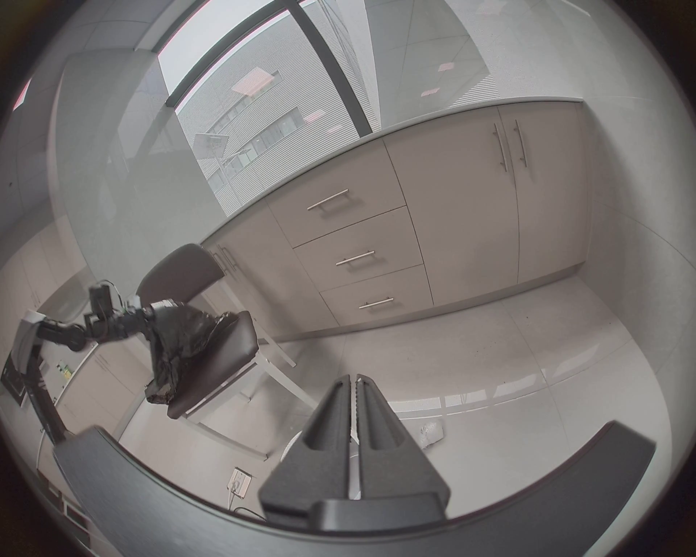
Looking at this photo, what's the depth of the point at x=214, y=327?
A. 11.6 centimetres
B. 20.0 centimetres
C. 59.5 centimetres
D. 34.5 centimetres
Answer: C
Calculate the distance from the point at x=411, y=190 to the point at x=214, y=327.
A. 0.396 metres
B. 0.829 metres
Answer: B
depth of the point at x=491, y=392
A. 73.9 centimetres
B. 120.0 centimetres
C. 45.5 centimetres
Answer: C
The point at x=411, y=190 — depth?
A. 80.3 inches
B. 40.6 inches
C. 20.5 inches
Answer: C
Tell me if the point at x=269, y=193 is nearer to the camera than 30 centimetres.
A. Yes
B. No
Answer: B
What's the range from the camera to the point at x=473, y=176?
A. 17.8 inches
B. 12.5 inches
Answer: A
